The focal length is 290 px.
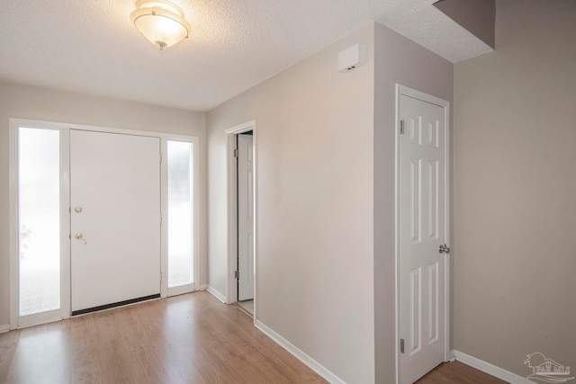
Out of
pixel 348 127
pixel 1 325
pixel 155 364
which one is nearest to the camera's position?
pixel 348 127

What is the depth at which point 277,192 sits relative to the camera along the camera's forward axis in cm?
278

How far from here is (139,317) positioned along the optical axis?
10.8 feet

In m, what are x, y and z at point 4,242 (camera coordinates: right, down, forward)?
(-2.87, 0.51, 2.97)

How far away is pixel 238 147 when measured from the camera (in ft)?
12.2

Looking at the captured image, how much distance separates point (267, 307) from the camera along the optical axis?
9.64 ft

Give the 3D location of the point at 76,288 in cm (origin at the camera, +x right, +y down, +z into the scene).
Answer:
(-241, 110, 334)

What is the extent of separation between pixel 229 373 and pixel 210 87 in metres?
2.72

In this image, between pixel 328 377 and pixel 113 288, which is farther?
pixel 113 288

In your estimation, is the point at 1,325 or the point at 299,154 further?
the point at 1,325

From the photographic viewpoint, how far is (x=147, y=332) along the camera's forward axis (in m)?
2.96

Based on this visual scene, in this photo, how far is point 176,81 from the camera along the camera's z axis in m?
2.97

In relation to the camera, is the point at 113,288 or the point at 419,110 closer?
the point at 419,110

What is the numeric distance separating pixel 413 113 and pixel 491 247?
1241 mm

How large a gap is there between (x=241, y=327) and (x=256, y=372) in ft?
2.60

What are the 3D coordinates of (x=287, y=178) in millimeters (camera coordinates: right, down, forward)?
(-4, -122, 2654)

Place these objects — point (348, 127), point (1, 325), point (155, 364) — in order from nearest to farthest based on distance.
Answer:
point (348, 127) < point (155, 364) < point (1, 325)

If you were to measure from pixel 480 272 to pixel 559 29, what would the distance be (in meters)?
1.82

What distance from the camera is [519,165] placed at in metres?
2.17

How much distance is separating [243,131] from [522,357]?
3.22m

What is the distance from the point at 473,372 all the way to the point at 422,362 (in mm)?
463

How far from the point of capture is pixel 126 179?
11.9ft

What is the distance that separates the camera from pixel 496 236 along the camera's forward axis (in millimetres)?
2297
